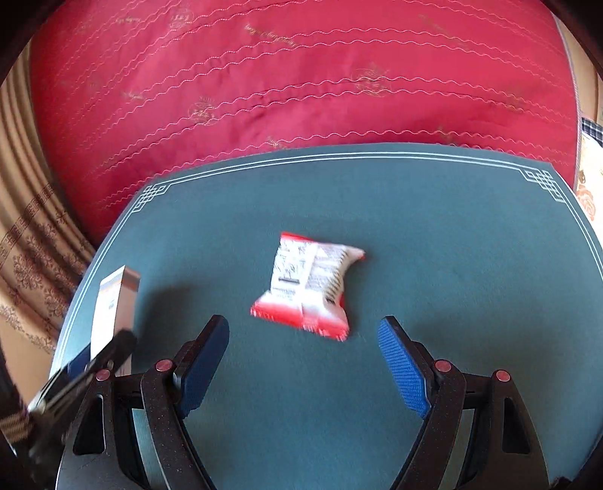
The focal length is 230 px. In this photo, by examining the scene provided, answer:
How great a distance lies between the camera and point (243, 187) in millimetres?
262

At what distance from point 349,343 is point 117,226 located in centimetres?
39.6

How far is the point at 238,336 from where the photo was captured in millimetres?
149

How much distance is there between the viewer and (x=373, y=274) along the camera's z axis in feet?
0.51

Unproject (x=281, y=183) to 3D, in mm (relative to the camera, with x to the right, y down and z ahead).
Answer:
(-22, -79, 248)

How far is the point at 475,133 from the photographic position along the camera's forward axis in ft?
0.97

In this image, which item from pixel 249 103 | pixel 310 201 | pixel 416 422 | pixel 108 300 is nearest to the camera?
pixel 416 422

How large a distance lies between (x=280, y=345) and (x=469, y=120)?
0.47 m

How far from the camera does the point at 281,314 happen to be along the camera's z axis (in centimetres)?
13.7

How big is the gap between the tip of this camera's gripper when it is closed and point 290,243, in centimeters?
5.1

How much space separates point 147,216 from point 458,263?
377 millimetres

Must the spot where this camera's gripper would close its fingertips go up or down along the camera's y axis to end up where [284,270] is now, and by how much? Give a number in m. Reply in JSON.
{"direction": "up", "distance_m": 0.027}

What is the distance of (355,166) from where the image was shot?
9.44 inches

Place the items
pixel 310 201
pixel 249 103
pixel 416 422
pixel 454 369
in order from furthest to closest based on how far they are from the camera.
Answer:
pixel 249 103, pixel 310 201, pixel 416 422, pixel 454 369

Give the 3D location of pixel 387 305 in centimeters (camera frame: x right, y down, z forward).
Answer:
(5.5, 3.2, 14.1)

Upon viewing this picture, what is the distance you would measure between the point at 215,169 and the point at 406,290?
0.30 m

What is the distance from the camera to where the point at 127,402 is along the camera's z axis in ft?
0.18

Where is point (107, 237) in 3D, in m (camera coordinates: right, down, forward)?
(-0.327, -0.030, 0.289)

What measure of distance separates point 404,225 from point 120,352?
24.2cm

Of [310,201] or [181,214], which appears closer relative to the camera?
[310,201]

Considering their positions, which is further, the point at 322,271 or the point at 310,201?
the point at 310,201

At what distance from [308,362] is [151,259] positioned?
0.674 ft

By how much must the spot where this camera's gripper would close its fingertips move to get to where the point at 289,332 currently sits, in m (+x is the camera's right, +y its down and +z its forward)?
(-0.009, 0.013, 0.014)

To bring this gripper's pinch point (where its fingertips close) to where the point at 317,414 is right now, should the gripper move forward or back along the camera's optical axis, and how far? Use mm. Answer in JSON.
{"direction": "back", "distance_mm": 21}

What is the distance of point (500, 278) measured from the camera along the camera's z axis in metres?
0.13

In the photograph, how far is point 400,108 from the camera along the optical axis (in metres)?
0.31

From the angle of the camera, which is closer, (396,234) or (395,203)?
(396,234)
